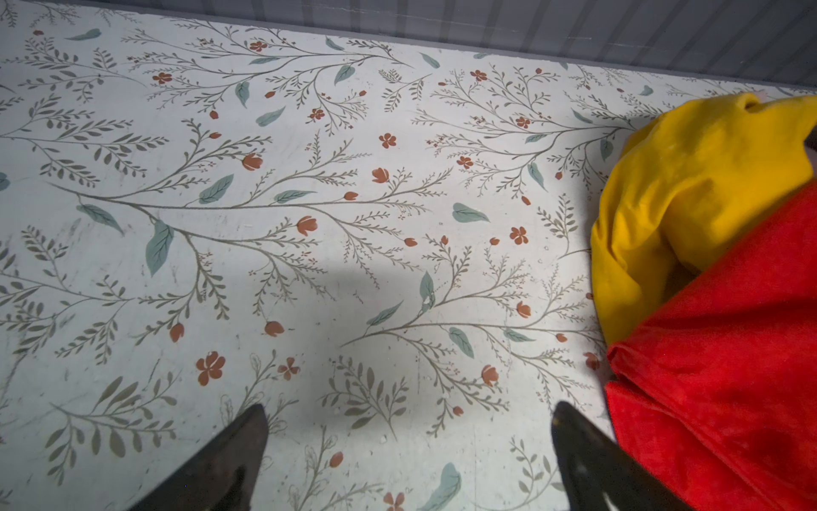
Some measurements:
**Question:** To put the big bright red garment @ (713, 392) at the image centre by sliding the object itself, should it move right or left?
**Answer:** left

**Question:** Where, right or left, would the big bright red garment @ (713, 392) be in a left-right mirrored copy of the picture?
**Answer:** left

